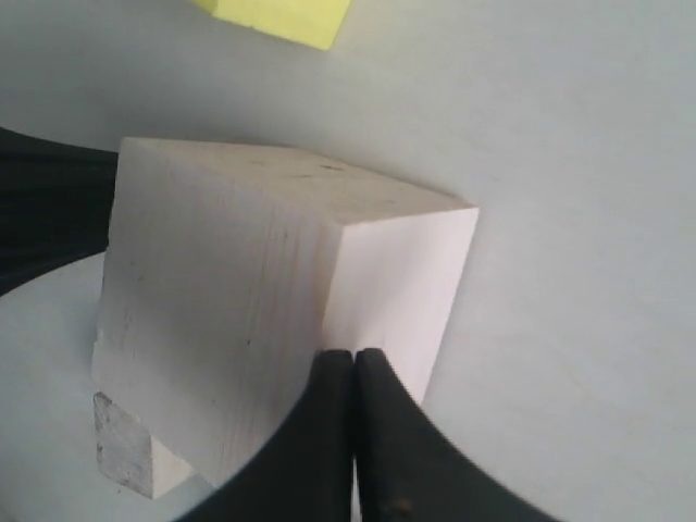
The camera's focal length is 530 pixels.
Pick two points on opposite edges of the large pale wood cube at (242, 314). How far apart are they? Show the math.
Real size: about 11.0 cm
Edge pixels: (103, 295), (440, 342)
Size in the image = sqrt((440 - 103)^2 + (342 - 295)^2) = 340 px
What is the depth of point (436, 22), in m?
0.18
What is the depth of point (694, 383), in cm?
15.3
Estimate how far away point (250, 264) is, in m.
0.12
